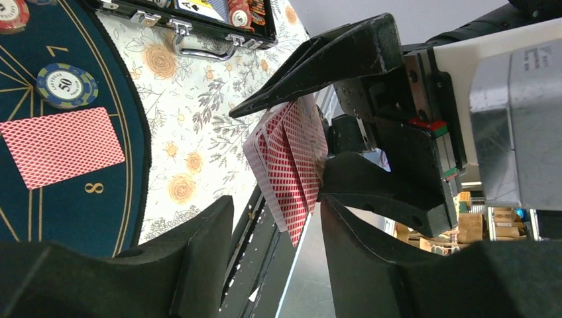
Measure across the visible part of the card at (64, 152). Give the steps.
Real size ~ 6.3 cm
Opposite edges: (53, 114), (72, 177)
Size in the image = sqrt((72 - 53)**2 + (177 - 114)**2) = 66 px
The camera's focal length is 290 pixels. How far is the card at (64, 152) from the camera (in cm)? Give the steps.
Distance = focal length * real size / size in the image = 290 * 6.3 / 66 = 27.7 cm
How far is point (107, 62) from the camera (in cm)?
31.9
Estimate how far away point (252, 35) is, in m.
0.463
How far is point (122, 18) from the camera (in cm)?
34.1
